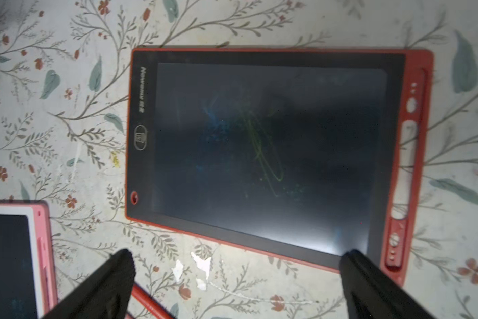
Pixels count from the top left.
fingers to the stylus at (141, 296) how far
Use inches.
6.8 inches
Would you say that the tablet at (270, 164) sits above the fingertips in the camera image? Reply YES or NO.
YES
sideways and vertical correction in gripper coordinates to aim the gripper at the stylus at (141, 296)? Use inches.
left by 3.7 inches, then down by 5.2 inches
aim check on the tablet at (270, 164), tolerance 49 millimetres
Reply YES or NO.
YES
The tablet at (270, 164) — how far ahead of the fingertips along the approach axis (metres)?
0.081 metres
